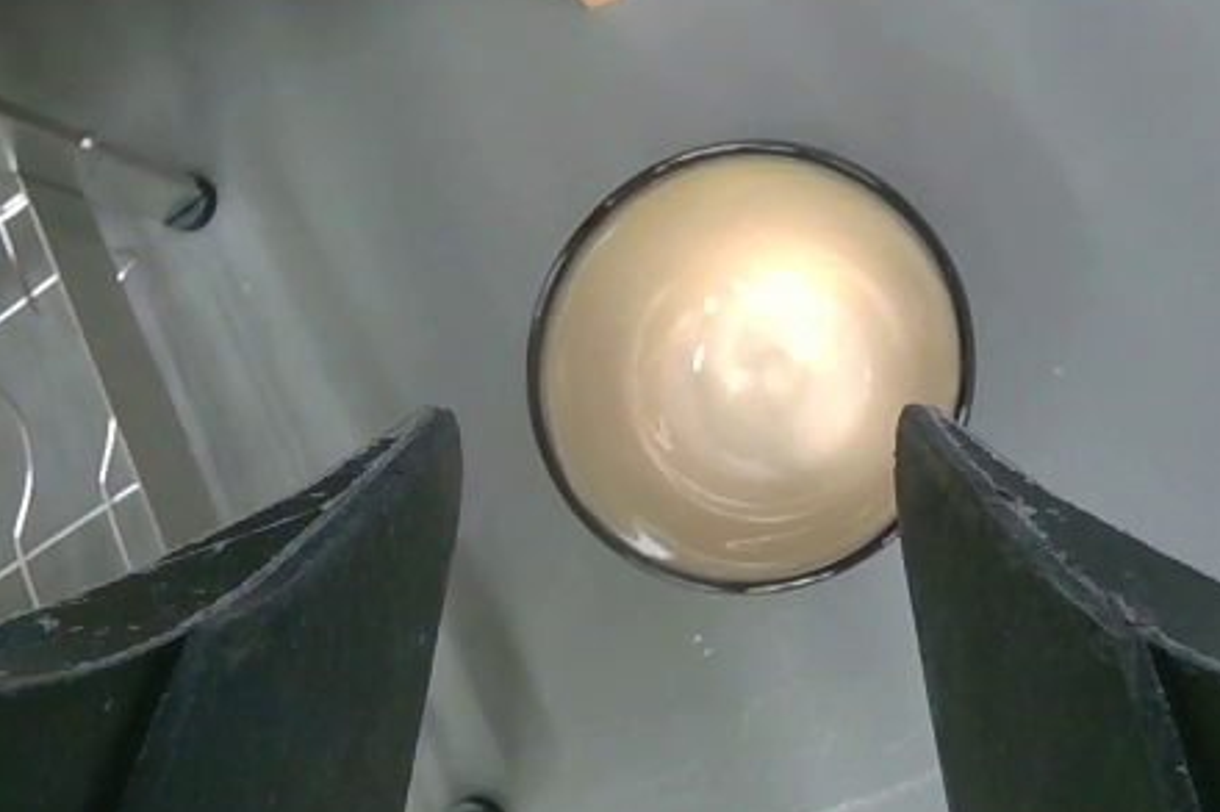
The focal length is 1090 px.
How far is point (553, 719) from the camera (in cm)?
35.2
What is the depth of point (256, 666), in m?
0.079
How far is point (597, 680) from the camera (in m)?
0.351
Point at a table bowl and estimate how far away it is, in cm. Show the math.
Pixel: (752, 361)
Edges: (627, 555), (863, 169)
Span in the image = sqrt((863 - 627)**2 + (555 - 169)**2) = 452 px
Actual span ~ 12.1 cm
Depth = focal length * actual span / span in the image = 1090 * 12.1 / 452 = 29.2 cm
